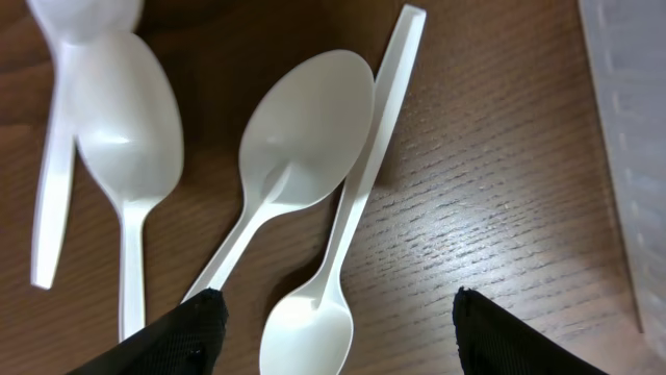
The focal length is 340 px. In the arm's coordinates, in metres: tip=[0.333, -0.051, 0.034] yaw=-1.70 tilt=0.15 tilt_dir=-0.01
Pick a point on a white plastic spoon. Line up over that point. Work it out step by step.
White plastic spoon: at (121, 104)
Going straight down, the gripper lands at: (334, 241)
Gap right in the image ≈ -0.070 m
Gap up in the image ≈ 0.053 m
Image right, in the arm's axes = (cos(yaw), sin(yaw)) = (cos(-1.70), sin(-1.70)) = (-0.129, -0.992)
Image up, in the arm's axes = (-sin(yaw), cos(yaw)) = (0.992, -0.129)
Move = gap right · image right + gap up · image up = -0.070 · (-0.129, -0.992) + 0.053 · (0.992, -0.129) = (0.062, 0.063) m
Goal = tip + move = (0.333, -0.051) + (0.062, 0.063) = (0.395, 0.012) m
Length of the move = √(0.062² + 0.063²) = 0.088 m
Lined up already (within 0.02 m)? 0.088 ≥ 0.02, so no
